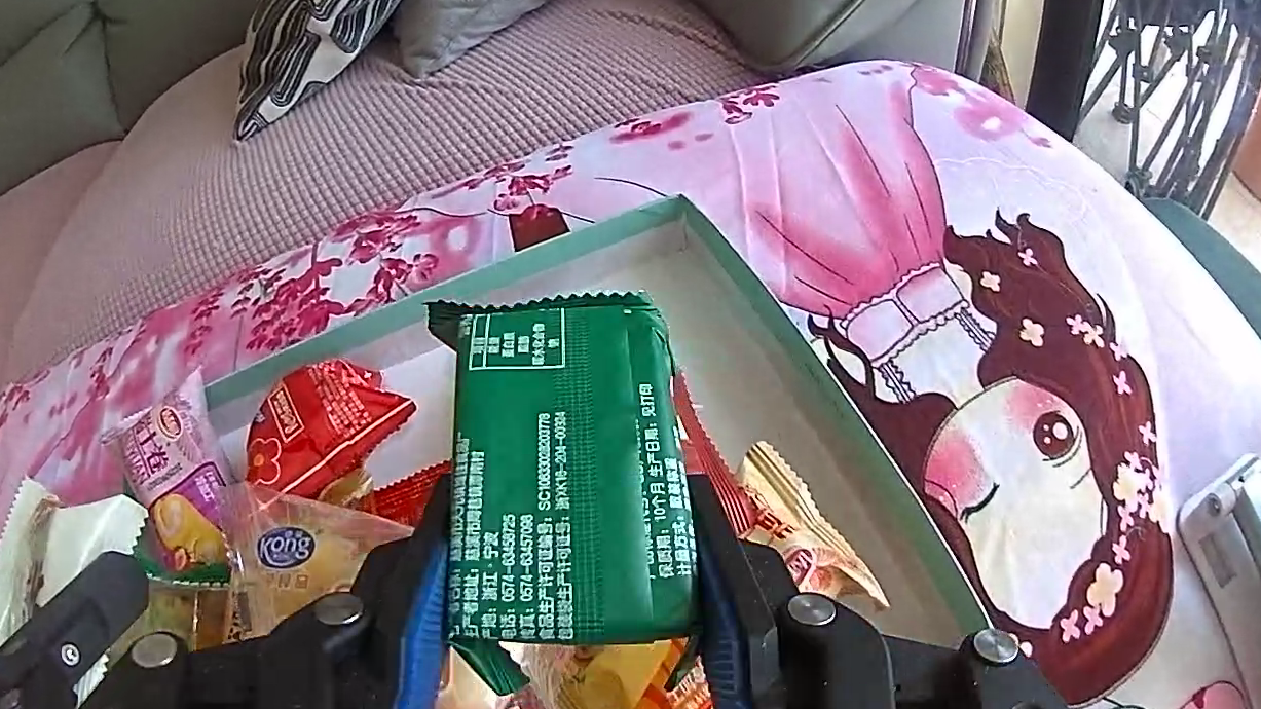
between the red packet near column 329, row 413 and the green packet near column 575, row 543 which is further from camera My answer is the red packet.
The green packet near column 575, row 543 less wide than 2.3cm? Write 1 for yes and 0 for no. 0
